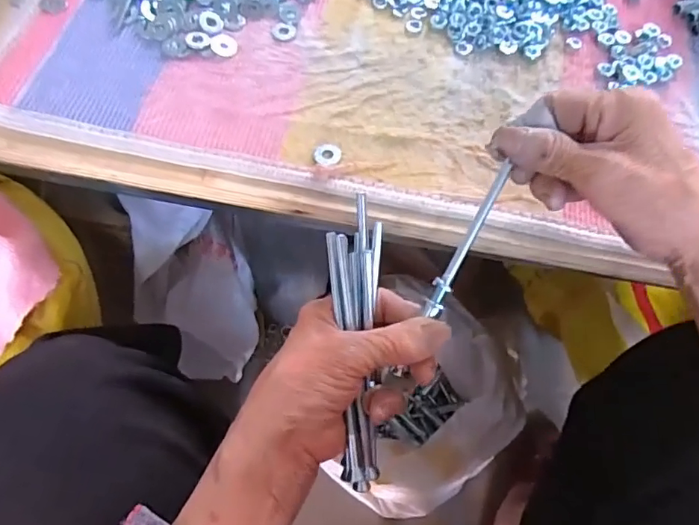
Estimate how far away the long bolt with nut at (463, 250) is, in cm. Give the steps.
Opposite edges: (505, 161), (427, 316)
Actual size: about 10.1 cm
Size in the image = sqrt((505 - 427)^2 + (316 - 161)^2) = 174 px
Focal length: about 510 px
Depth = focal length * actual size / size in the image = 510 * 10.1 / 174 = 29.6 cm
